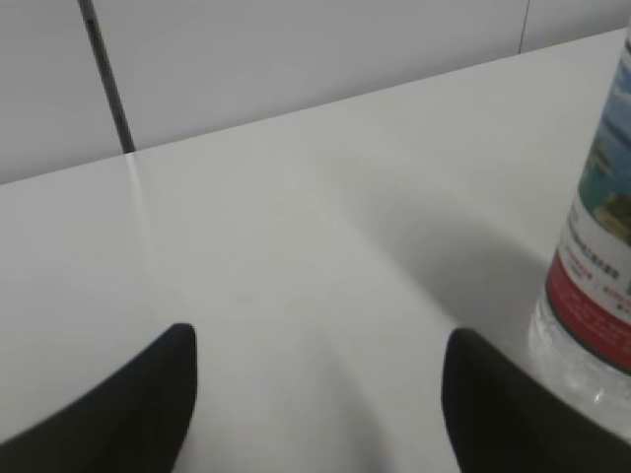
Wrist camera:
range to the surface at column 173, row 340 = 11 cm
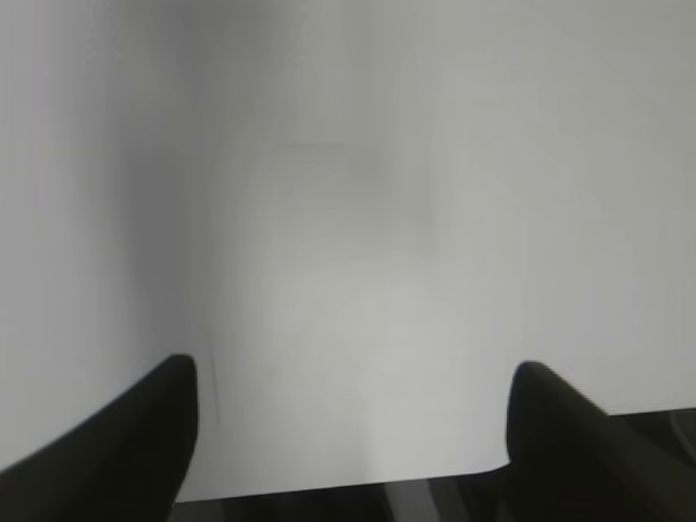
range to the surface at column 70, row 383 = 26 cm
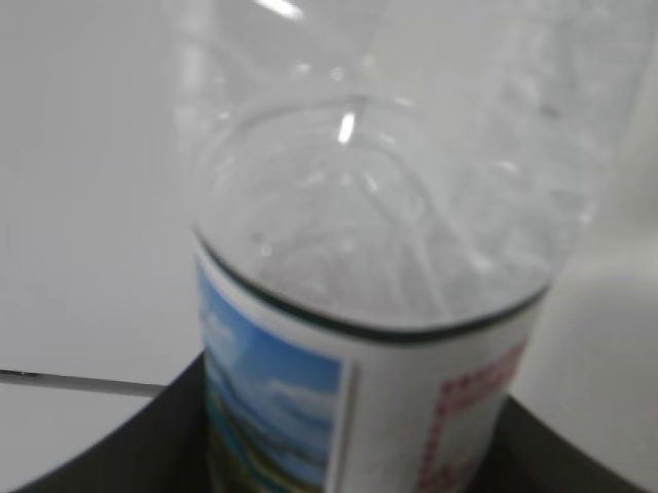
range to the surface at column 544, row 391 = 20 cm
